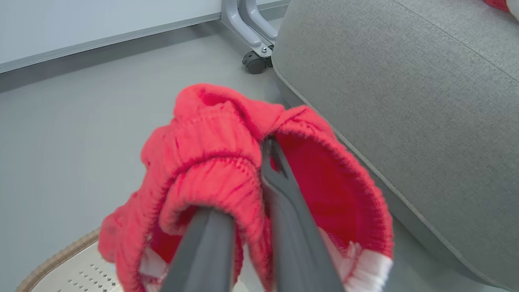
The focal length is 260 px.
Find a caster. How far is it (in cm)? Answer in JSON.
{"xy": [255, 62], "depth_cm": 66.8}
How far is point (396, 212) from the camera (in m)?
0.427
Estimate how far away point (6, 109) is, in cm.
51.1
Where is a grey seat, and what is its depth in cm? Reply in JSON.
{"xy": [448, 98], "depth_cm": 30.1}
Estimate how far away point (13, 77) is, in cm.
56.2
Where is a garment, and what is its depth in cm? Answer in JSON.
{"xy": [200, 154], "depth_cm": 7.5}
